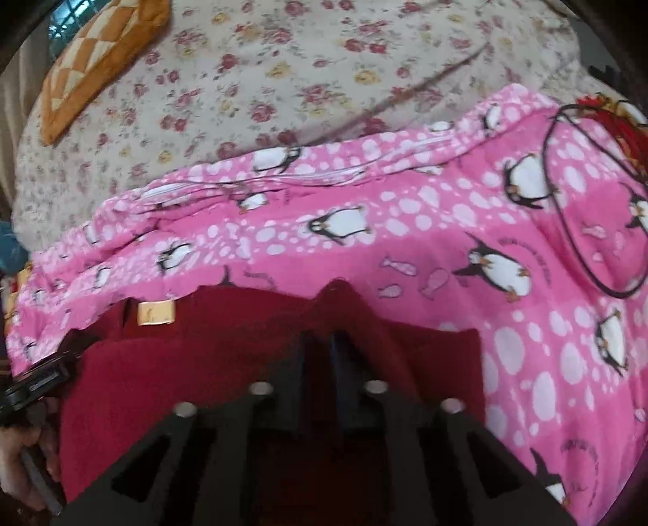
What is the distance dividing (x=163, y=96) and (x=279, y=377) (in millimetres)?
386

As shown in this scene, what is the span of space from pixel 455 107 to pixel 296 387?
0.959 feet

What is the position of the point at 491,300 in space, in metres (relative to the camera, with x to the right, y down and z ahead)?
(0.097, 0.013, 0.109)

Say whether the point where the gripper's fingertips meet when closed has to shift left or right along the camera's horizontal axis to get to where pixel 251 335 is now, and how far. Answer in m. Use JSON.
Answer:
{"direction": "left", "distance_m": 0.035}

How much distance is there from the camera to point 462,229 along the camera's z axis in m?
0.150

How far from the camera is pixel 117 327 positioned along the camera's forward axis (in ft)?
0.558

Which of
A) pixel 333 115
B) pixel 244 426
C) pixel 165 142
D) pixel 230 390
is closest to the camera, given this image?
pixel 244 426

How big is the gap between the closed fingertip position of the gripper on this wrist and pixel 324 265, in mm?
59

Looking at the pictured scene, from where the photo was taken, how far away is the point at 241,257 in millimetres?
194

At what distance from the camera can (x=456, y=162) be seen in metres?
0.189

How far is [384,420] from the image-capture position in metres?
0.061

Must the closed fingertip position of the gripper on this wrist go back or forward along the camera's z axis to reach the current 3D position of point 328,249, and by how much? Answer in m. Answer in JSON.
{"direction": "forward", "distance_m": 0.049}

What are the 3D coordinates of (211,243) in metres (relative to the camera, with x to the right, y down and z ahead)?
(-0.099, -0.032, 0.226)

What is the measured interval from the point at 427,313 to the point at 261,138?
8.72 inches

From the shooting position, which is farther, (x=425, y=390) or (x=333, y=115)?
(x=333, y=115)

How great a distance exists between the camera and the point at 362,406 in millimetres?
70

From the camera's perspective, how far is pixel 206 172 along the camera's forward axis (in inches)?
9.10

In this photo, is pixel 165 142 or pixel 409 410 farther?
pixel 165 142

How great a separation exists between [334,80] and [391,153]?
0.104 m

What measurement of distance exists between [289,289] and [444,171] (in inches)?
6.88

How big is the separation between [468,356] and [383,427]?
59 millimetres

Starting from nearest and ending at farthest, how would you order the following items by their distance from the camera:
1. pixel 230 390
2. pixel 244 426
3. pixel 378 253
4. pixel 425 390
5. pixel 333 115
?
pixel 244 426, pixel 425 390, pixel 230 390, pixel 378 253, pixel 333 115

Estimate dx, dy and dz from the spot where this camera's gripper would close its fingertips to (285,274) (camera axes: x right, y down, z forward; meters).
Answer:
(-0.020, -0.038, 0.042)

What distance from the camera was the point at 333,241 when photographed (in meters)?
0.183

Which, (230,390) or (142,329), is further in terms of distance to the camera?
(142,329)

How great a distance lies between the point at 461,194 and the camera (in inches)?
6.64

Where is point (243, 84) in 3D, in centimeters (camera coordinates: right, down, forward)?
(-8.2, -22.6, 21.9)
